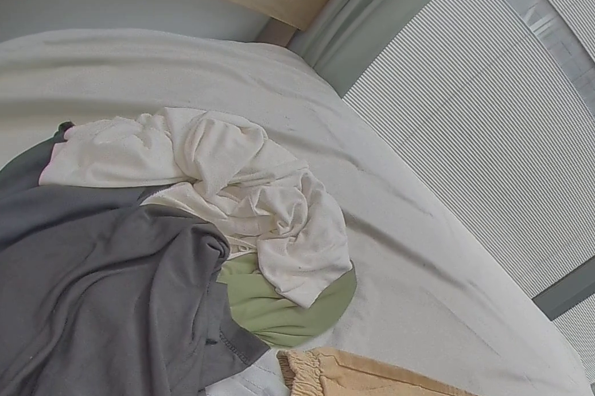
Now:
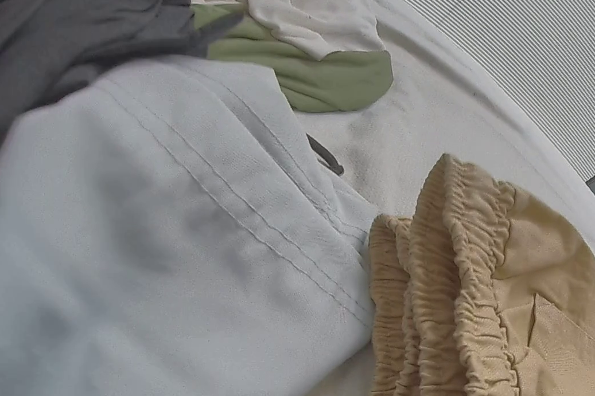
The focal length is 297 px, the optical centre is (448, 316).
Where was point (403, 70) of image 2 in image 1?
[364, 270]
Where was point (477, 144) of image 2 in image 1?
[417, 326]
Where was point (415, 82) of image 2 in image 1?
[372, 278]
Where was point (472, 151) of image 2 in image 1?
[414, 339]
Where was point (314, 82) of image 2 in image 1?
[300, 324]
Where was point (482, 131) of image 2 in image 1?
[424, 307]
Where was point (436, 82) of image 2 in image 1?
[392, 266]
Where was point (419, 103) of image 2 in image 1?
[375, 302]
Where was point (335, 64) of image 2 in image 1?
[316, 303]
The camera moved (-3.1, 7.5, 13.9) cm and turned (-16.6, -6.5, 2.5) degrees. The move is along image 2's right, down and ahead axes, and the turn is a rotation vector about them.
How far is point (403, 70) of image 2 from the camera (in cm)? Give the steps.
Same point in image 1: (364, 270)
Lens distortion: too large to triangulate
Depth by eye ≈ 25.8 cm
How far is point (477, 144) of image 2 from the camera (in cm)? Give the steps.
Same point in image 1: (417, 326)
Lens distortion: too large to triangulate
Depth by eye ≈ 29.5 cm
